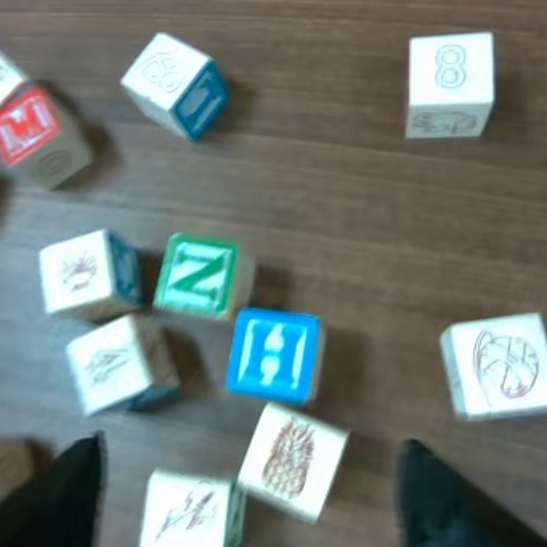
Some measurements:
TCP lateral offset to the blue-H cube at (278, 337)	1.0 centimeters right.
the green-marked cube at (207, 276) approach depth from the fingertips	10.9 centimeters.
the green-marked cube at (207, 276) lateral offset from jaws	1.7 centimeters left.
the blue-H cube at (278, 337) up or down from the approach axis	Down.
